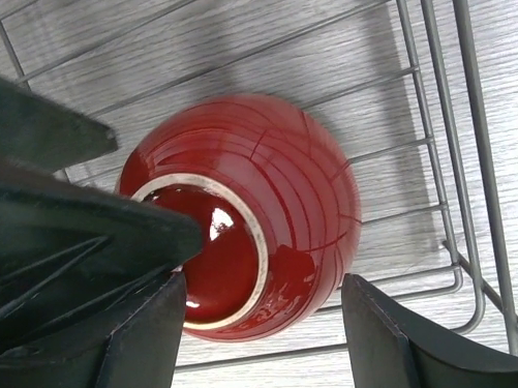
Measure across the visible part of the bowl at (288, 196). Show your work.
Actual size ≈ 9.5 cm
Edge pixels: (198, 105), (301, 319)
Apparent size = √((301 - 198)² + (319 - 105)²) = 237 px
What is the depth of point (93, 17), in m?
0.216
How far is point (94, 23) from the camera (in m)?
0.217
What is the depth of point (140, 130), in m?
0.230
